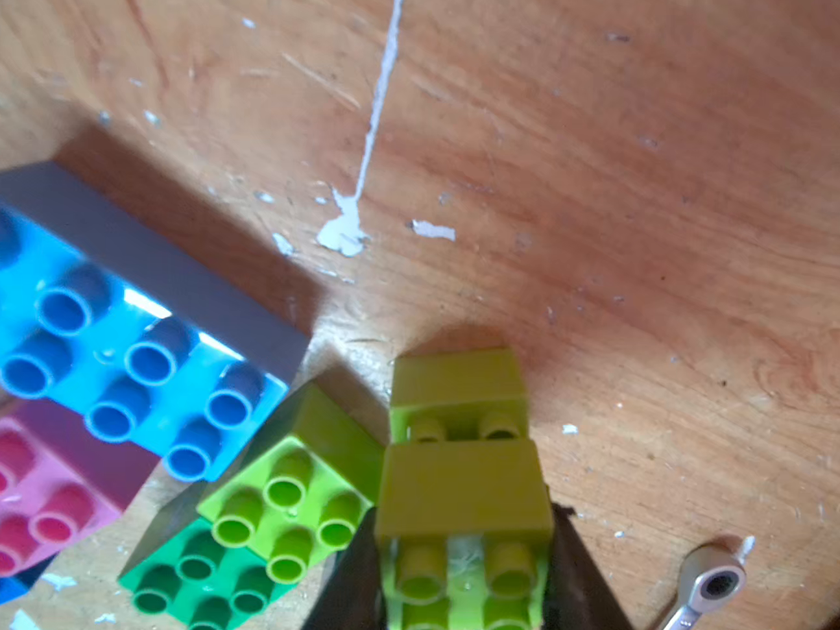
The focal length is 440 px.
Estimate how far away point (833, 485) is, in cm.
14.5
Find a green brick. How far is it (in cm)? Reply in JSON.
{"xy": [290, 505], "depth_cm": 9.9}
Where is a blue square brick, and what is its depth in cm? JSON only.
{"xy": [48, 285], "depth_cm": 8.1}
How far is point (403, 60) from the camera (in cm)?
8.9
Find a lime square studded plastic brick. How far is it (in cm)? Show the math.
Pixel: (463, 523)
Opposite edges: (379, 548), (550, 540)
Apparent size = √((550 - 379)² + (548 - 540)²) = 171 px
Physical size ≈ 3.1 cm
Distance from the camera = focal length × physical size / apparent size = 440 × 3.1 / 171 = 8.0 cm
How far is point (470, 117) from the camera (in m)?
0.09
